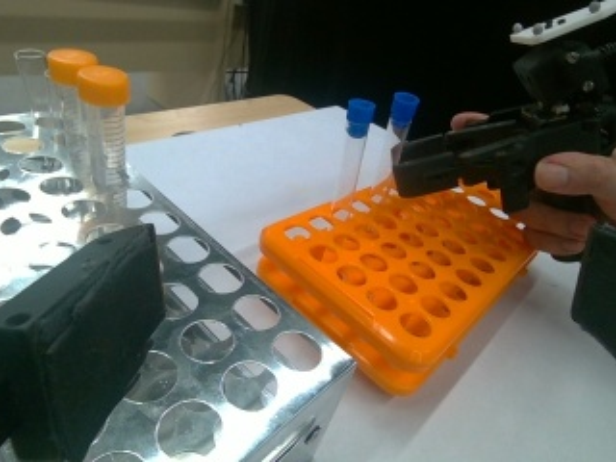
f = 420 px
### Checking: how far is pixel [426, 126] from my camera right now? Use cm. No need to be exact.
Approximately 121 cm.

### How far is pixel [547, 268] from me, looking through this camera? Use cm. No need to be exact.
Approximately 39 cm.

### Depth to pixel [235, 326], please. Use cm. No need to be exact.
Approximately 16 cm.

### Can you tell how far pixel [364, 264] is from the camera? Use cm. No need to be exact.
Approximately 26 cm.

